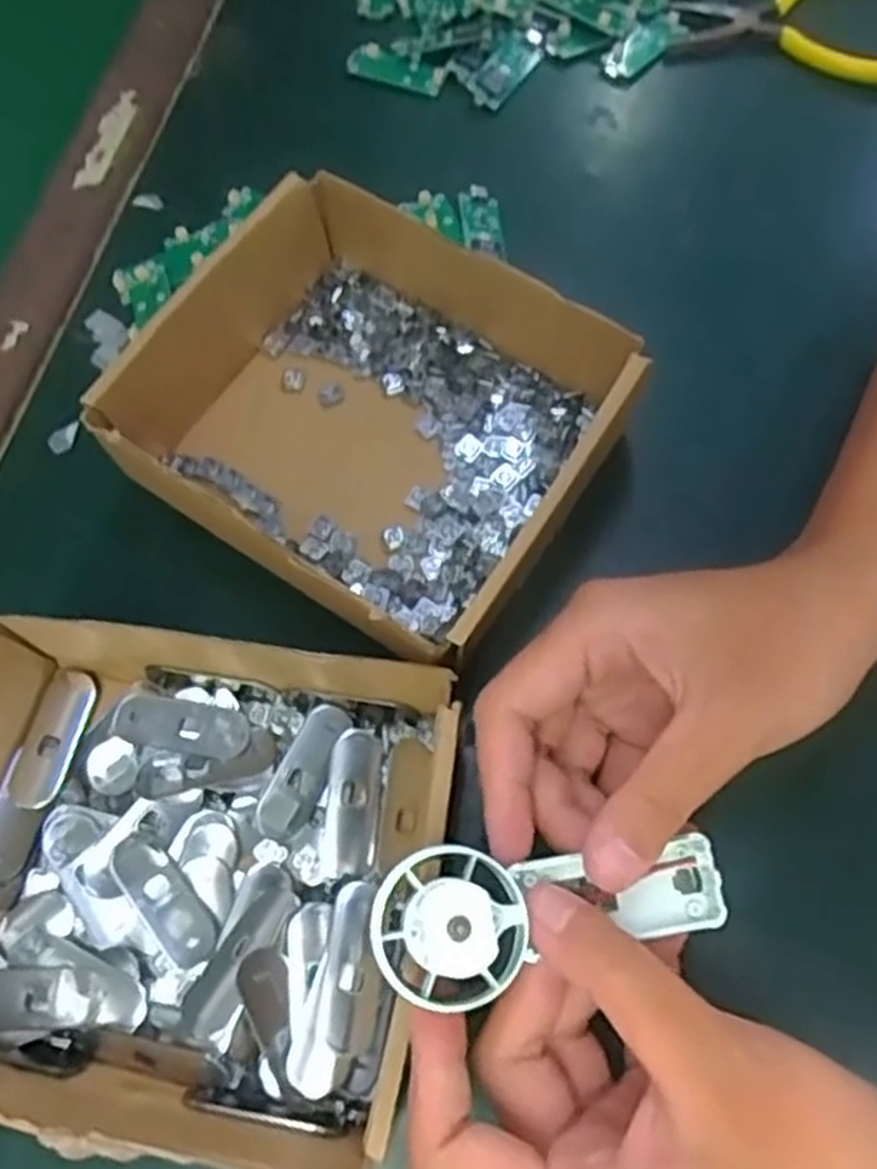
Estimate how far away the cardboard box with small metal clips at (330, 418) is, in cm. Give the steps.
Edge pixels: (190, 278), (561, 525)
Actual size ≈ 17.5 cm
Size in the image = sqrt((561 - 190)^2 + (525 - 278)^2) = 446 px
Focal length ≈ 880 px
Distance = focal length * actual size / size in the image = 880 * 17.5 / 446 = 34.5 cm
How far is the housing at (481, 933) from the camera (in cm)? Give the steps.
Edge pixels: (373, 956), (711, 843)
Actual size ≈ 9.3 cm
Size in the image = sqrt((711 - 373)^2 + (956 - 843)^2) = 356 px
Distance = focal length * actual size / size in the image = 880 * 9.3 / 356 = 23.0 cm
